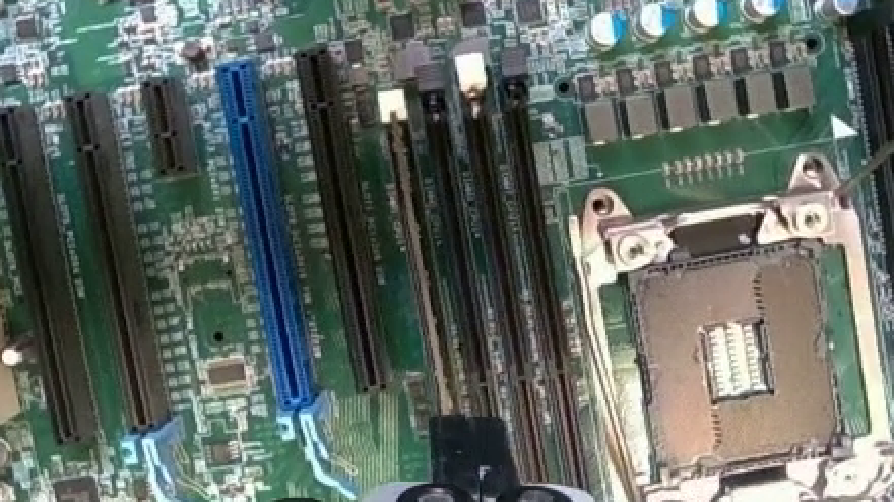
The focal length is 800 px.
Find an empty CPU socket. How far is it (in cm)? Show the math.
Position in the image: (730, 350)
Edge pixels: (629, 360), (874, 322)
Size in the image = √((874 - 629)² + (360 - 322)²) = 248 px
Real size ≈ 6.6 cm
Distance = focal length × real size / size in the image = 800 × 6.6 / 248 = 21.3 cm
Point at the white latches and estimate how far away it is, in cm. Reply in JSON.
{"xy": [393, 104], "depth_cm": 19.2}
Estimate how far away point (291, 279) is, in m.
0.21
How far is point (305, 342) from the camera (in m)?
0.21
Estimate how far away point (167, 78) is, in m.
0.20
